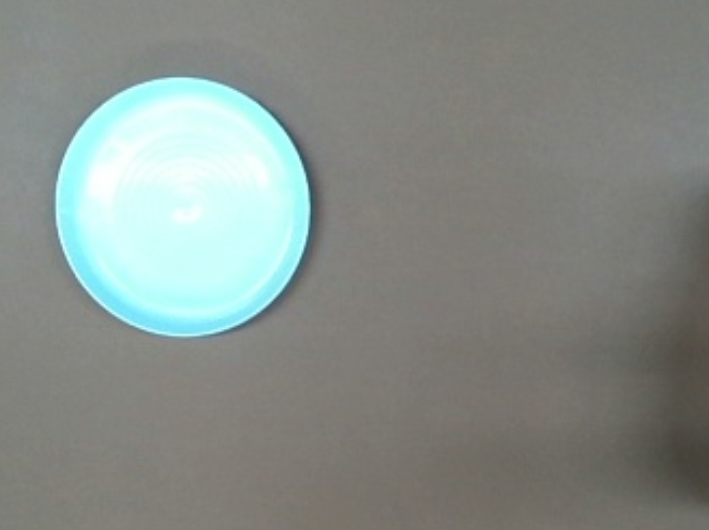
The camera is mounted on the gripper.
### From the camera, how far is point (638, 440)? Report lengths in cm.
62.5 cm

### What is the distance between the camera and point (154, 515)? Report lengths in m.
0.635 m

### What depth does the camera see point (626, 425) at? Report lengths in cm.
62.5 cm

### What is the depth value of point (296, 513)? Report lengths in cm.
63.3 cm

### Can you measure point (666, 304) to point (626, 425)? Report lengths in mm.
96 mm

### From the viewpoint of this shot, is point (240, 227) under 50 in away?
yep

